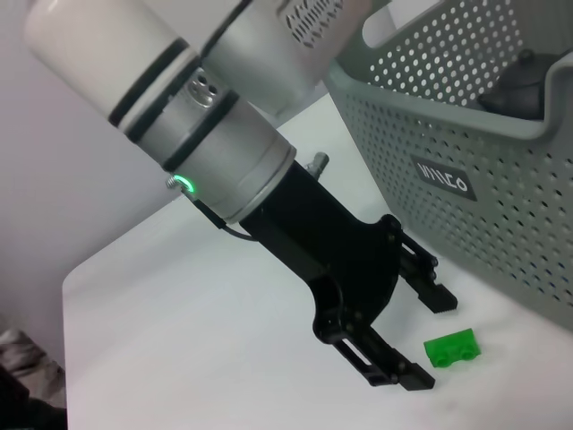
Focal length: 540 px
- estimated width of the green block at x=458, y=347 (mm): 16
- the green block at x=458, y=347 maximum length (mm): 31
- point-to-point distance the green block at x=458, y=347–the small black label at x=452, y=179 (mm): 107
